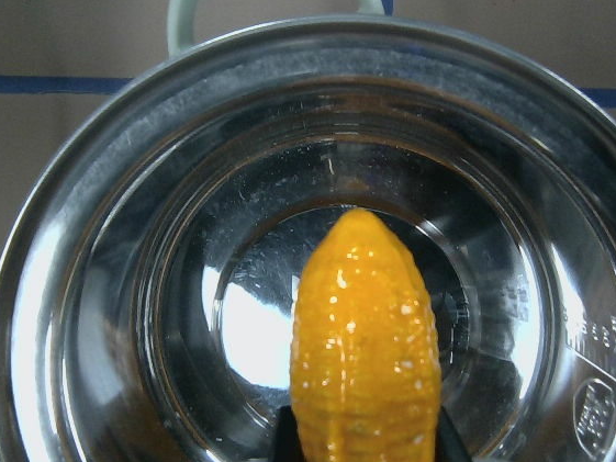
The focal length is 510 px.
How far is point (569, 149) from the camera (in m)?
0.160
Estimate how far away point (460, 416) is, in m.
0.261
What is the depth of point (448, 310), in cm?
26.3
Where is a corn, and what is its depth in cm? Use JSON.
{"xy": [366, 369], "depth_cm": 12.8}
